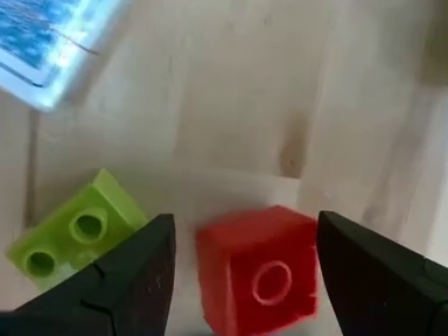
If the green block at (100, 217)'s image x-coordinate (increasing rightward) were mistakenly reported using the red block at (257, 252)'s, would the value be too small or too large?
too large
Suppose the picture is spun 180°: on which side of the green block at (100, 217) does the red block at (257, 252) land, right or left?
left
